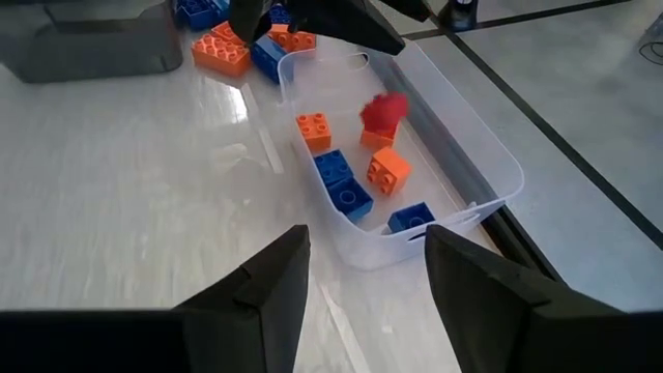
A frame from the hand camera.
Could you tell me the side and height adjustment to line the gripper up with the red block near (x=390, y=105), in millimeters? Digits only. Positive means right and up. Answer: (42, 18)
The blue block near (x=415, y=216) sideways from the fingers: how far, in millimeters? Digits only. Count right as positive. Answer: 61
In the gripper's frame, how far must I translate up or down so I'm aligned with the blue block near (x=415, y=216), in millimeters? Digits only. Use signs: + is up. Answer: -67
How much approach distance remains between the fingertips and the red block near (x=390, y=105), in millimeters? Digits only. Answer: 207
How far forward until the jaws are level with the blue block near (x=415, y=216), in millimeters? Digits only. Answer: 160
